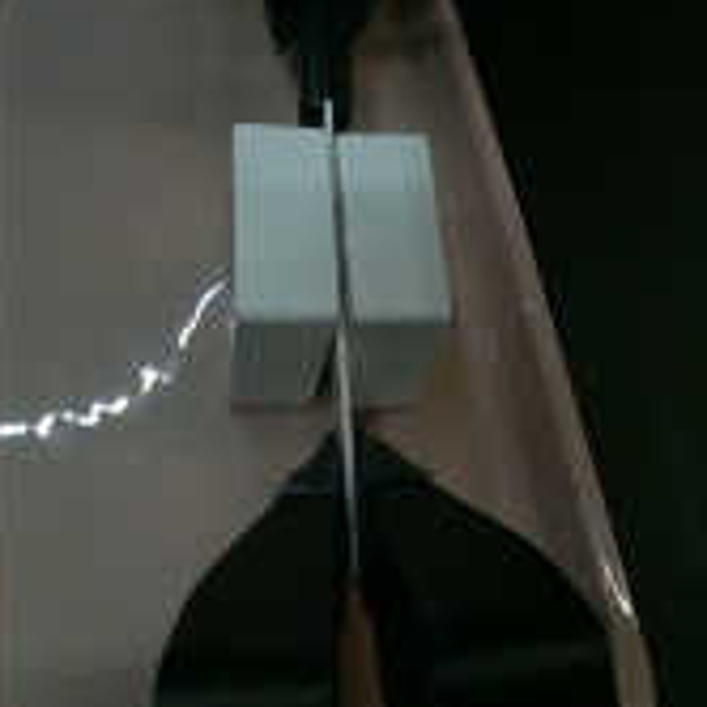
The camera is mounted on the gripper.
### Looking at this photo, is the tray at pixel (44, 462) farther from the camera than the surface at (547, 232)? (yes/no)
no

